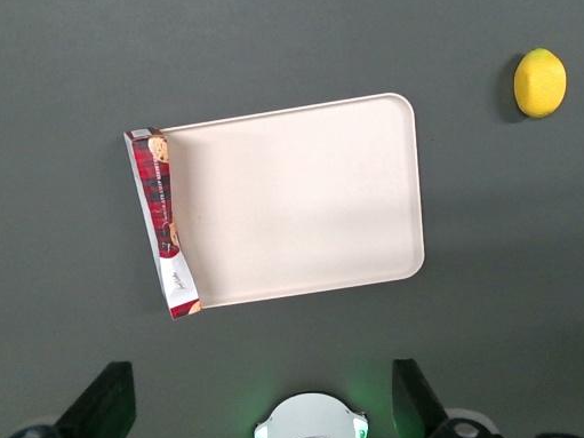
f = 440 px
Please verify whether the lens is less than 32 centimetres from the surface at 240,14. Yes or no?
no
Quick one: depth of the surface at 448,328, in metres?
0.666 metres
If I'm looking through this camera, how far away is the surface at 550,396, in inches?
27.8 inches
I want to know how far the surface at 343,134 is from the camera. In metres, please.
0.577 metres
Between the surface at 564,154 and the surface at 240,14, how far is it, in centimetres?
45.9 centimetres
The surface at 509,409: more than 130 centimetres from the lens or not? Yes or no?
no
